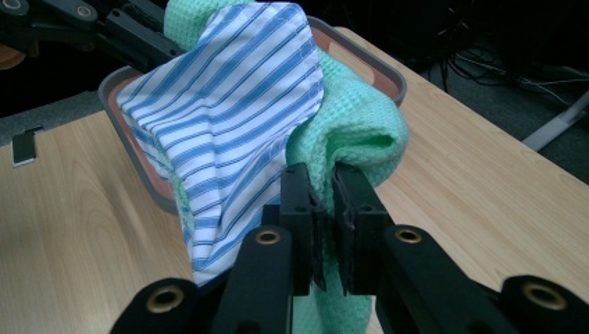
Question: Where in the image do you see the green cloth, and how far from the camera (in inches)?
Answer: [361, 131], 3.7 in

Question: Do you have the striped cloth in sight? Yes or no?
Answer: Yes.

